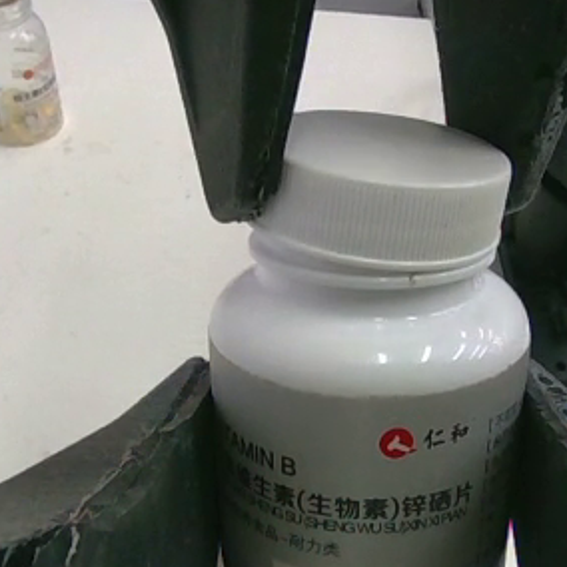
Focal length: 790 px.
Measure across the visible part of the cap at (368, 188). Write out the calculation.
True size ≈ 3.1 cm
Edges: (282, 174), (501, 211)
Size in pixels = √((501 − 282)² + (211 − 174)²) = 222 px
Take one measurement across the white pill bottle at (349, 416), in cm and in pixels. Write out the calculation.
True size ≈ 4.4 cm
Edges: (220, 416), (516, 416)
Size in pixels = 516 − 220 = 296 px
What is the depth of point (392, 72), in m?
0.593
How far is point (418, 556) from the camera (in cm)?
11.3
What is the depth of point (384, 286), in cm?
10.4
